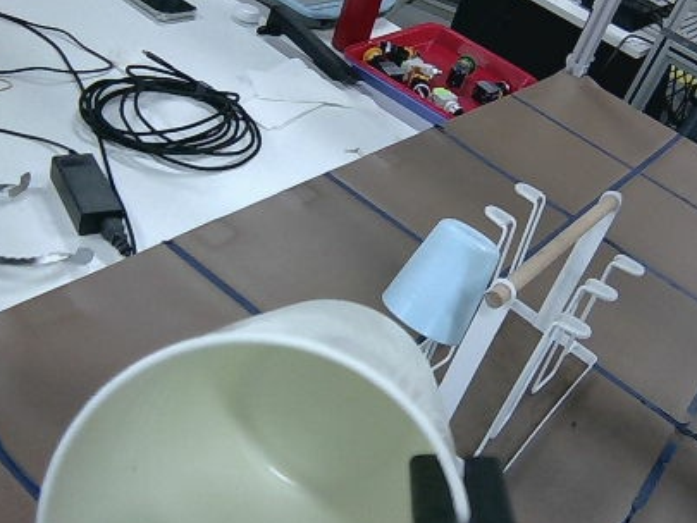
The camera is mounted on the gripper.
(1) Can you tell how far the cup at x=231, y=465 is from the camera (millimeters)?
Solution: 214 millimeters.
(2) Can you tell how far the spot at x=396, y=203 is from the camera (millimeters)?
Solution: 932 millimeters.
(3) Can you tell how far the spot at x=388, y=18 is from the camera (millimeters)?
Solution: 1548 millimeters.
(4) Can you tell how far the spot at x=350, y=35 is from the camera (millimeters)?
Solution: 1371 millimeters.
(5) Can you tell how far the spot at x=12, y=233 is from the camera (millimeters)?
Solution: 831 millimeters.
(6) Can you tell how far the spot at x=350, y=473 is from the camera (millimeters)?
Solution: 221 millimeters.
